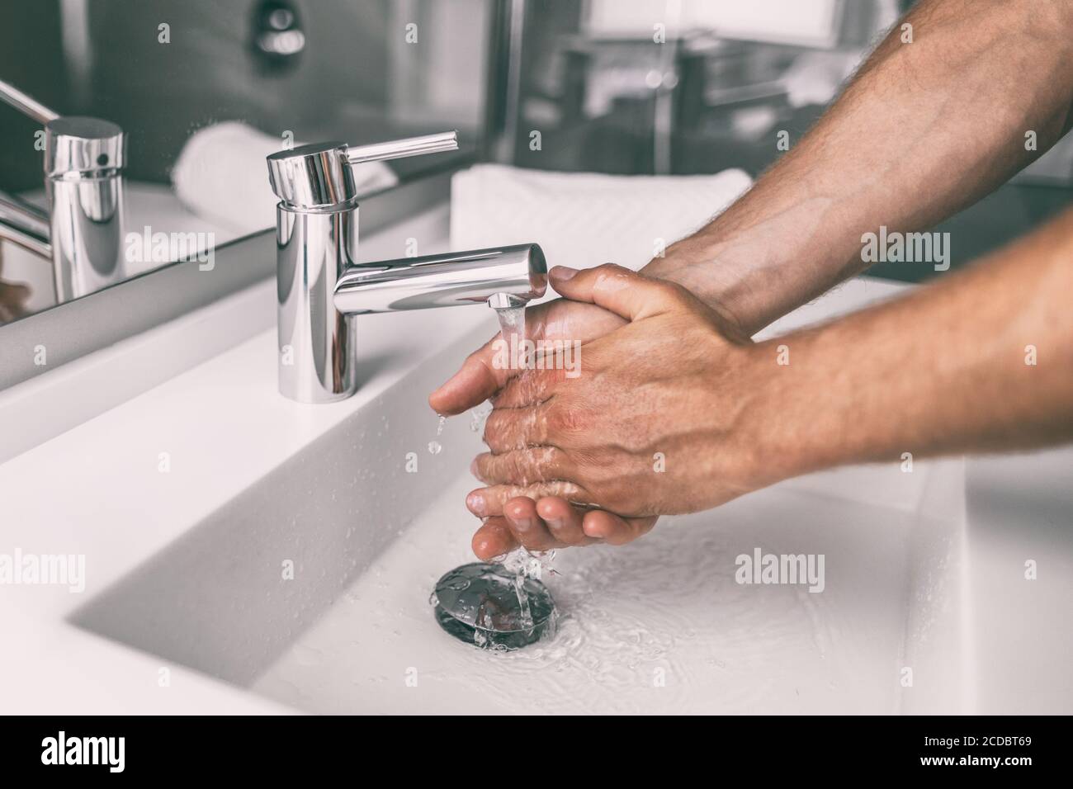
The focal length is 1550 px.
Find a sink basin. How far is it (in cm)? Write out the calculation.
Location: (621, 607)
Edge pixels: (87, 602), (956, 602)
Apparent size = 956 - 87 = 869 px
True size ≈ 46.2 cm
Distance = focal length × true size / apparent size = 1550 × 46.2 / 869 = 82.4 cm
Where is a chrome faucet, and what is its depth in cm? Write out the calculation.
Location: (365, 285)
Edge pixels: (277, 274), (543, 254)
Apparent size = √((543 - 277)² + (274 - 254)²) = 267 px
True size ≈ 14.0 cm
Distance = focal length × true size / apparent size = 1550 × 14.0 / 267 = 81.3 cm
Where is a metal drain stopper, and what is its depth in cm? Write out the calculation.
Location: (493, 607)
Edge pixels: (432, 593), (554, 620)
Apparent size = √((554 - 432)² + (620 - 593)²) = 125 px
True size ≈ 6.6 cm
Distance = focal length × true size / apparent size = 1550 × 6.6 / 125 = 81.8 cm
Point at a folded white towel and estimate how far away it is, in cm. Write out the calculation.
Location: (583, 211)
Edge pixels: (451, 214), (749, 186)
Apparent size = √((749 - 451)² + (214 - 186)²) = 299 px
True size ≈ 20.4 cm
Distance = focal length × true size / apparent size = 1550 × 20.4 / 299 = 105.8 cm
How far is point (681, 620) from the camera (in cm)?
84.2
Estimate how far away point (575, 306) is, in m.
0.88
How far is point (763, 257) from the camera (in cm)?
88.6
